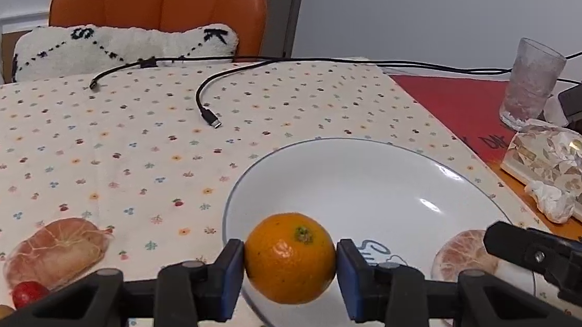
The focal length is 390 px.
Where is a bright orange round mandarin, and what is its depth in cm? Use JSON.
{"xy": [289, 253], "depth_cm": 14.0}
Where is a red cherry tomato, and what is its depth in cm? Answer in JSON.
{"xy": [22, 291], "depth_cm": 16.6}
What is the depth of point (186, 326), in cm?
7.3
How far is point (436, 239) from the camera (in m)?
0.28
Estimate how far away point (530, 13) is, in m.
0.76
